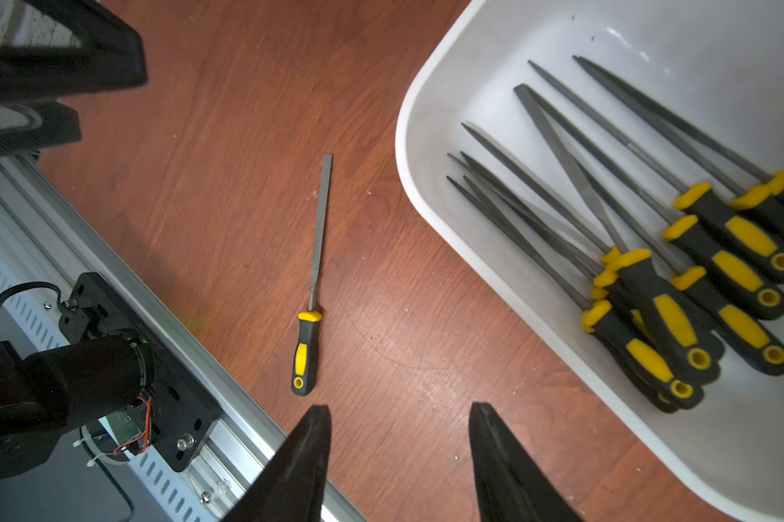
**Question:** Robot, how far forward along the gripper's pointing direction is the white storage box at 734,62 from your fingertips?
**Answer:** ~11.5cm

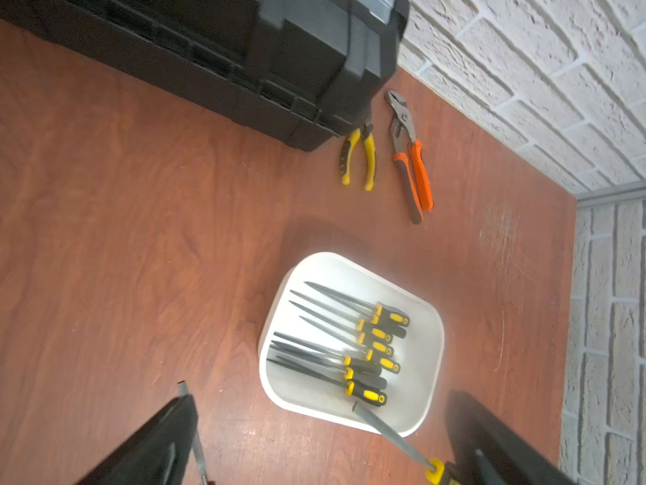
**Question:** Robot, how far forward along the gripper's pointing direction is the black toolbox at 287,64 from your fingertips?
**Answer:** ~21.4cm

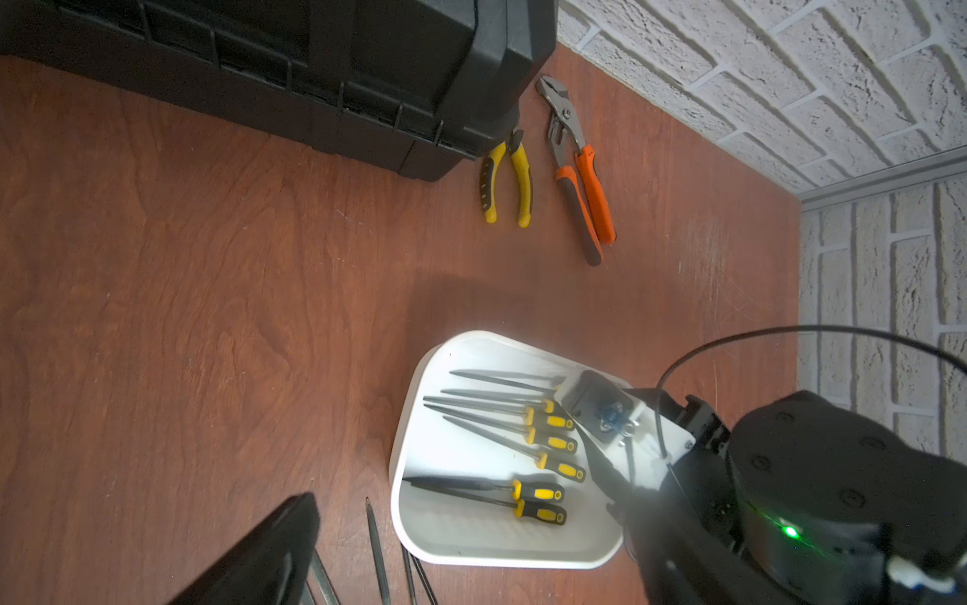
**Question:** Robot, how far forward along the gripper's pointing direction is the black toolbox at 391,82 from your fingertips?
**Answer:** ~16.5cm

